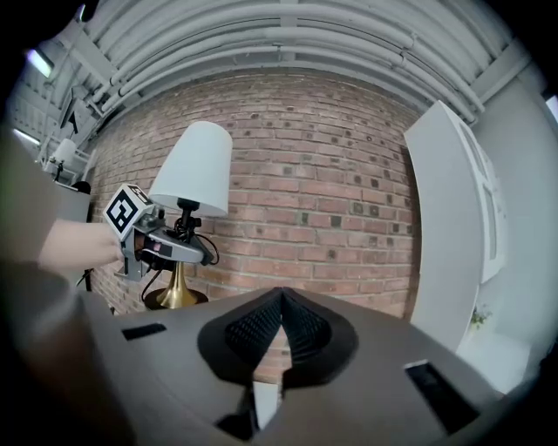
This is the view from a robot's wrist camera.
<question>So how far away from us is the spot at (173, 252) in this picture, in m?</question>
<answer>0.182</answer>
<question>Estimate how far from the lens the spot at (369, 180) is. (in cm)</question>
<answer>47.7</answer>
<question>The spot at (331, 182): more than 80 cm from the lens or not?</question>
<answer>No.</answer>
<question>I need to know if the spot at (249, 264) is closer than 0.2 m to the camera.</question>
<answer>No.</answer>
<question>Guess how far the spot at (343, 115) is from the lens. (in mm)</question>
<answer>525</answer>
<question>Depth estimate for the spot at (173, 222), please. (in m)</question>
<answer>0.467</answer>
